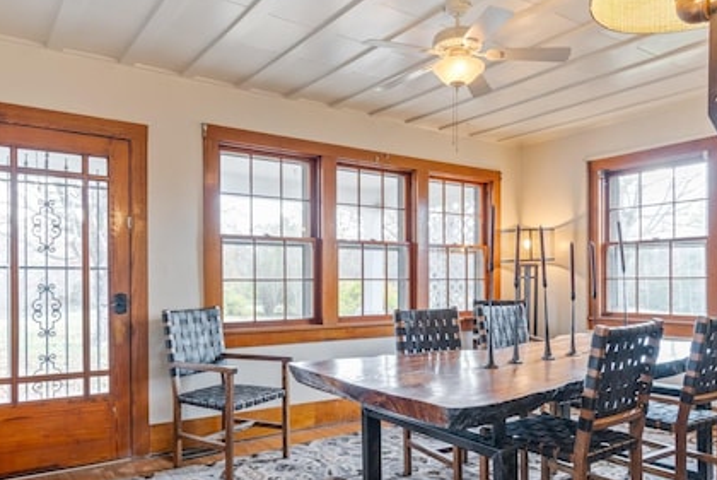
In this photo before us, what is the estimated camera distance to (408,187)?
5.47m

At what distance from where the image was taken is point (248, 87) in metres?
4.35

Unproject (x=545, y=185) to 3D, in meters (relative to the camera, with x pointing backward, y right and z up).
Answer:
(-6.04, 1.96, 0.56)

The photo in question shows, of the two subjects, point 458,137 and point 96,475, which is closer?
point 96,475

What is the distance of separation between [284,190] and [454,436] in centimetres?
281

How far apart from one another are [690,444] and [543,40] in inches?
113

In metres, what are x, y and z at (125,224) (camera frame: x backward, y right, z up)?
(-3.72, -1.61, 0.10)

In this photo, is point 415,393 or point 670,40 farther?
point 670,40

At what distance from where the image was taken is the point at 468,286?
19.5 feet

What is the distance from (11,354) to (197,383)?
4.06 ft

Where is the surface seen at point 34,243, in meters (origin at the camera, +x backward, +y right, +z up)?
(-3.40, -2.07, -0.02)

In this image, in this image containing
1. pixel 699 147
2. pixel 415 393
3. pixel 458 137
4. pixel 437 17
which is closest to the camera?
pixel 415 393

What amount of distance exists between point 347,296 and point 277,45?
2.29 m

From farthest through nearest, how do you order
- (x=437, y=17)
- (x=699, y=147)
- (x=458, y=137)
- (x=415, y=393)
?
(x=458, y=137) > (x=699, y=147) > (x=437, y=17) > (x=415, y=393)

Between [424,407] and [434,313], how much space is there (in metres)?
1.81

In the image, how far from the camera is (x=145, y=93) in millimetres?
3895

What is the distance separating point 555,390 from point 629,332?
42 centimetres

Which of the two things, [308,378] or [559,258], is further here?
[559,258]

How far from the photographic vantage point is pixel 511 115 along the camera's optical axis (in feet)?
16.9

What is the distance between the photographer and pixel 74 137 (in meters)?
3.57

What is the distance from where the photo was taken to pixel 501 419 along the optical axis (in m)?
2.10

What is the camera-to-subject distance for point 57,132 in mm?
3506

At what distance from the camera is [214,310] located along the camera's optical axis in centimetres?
396
